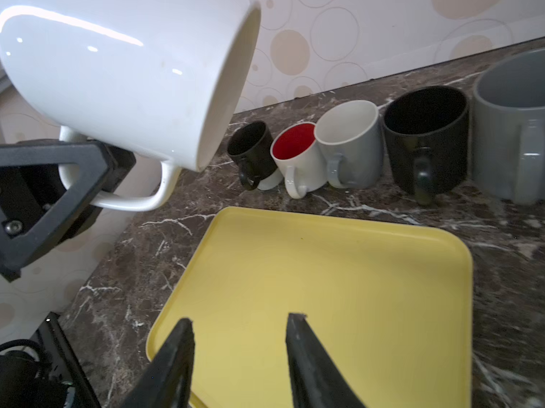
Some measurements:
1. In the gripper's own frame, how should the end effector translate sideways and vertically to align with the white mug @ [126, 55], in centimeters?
left 4.0 cm, up 8.9 cm
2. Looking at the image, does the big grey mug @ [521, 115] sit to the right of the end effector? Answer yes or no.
yes
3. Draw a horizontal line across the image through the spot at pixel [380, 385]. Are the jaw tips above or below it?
above
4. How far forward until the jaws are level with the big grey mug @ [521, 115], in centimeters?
13.7 cm
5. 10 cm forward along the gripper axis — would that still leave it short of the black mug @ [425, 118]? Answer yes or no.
yes
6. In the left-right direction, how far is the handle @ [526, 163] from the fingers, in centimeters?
right 22.8 cm
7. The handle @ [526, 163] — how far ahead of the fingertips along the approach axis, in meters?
0.115 m
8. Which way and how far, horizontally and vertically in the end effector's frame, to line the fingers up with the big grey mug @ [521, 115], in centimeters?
right 23.1 cm, up 4.9 cm
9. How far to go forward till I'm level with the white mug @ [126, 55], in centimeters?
3.7 cm
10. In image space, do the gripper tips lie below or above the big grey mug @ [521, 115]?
below
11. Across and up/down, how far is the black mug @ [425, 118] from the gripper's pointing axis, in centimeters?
right 23.7 cm, up 2.5 cm
